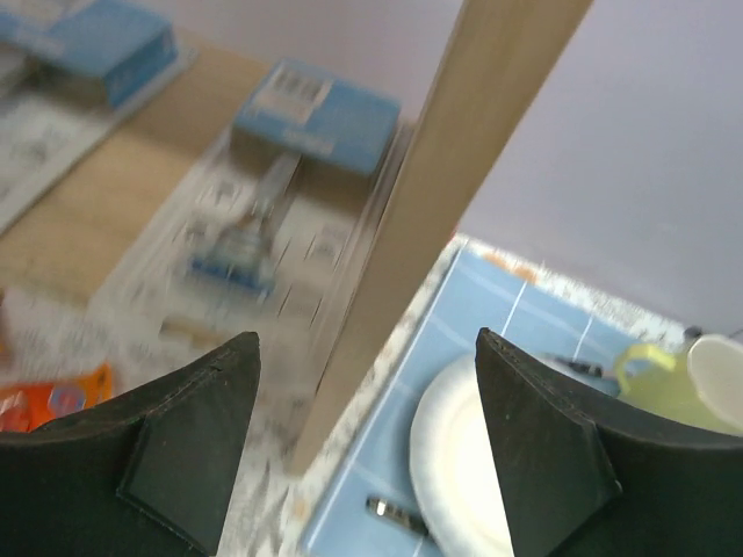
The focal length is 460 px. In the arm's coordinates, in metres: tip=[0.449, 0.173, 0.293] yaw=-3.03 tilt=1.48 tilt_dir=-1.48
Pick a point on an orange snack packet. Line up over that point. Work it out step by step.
Orange snack packet: at (31, 405)
Where the gripper would land: (353, 373)
Gap right in the image ≈ -0.203 m
Gap up in the image ≈ 0.045 m, ignoring height (the point only appears below the landing spot because of the viewpoint)
Image right, in the arm's axes = (cos(yaw), sin(yaw)) = (cos(-3.03), sin(-3.03)) = (-0.994, -0.111)
Image up, in the arm's axes = (-sin(yaw), cos(yaw)) = (0.111, -0.994)
Move = gap right × image right + gap up × image up = -0.203 × (-0.994, -0.111) + 0.045 × (0.111, -0.994) = (0.207, -0.022) m
Target = tip + move = (0.449, 0.173) + (0.207, -0.022) = (0.656, 0.151) m
Distance to move = √(0.207² + (-0.022)²) = 0.208 m
Lined up already (within 0.02 m)? 0.208 ≥ 0.02, so no
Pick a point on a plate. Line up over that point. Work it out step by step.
Plate: at (453, 467)
Where the gripper would land: (353, 373)
Gap right in the image ≈ 0.125 m
Gap up in the image ≈ 0.021 m, ignoring height (the point only appears below the landing spot because of the viewpoint)
Image right, in the arm's axes = (cos(yaw), sin(yaw)) = (cos(-3.03), sin(-3.03)) = (-0.994, -0.111)
Image up, in the arm's axes = (-sin(yaw), cos(yaw)) = (0.111, -0.994)
Move = gap right × image right + gap up × image up = 0.125 × (-0.994, -0.111) + 0.021 × (0.111, -0.994) = (-0.122, -0.035) m
Target = tip + move = (0.449, 0.173) + (-0.122, -0.035) = (0.327, 0.138) m
Distance to move = √((-0.122)² + (-0.035)²) = 0.127 m
Lined up already (within 0.02 m)? 0.127 ≥ 0.02, so no
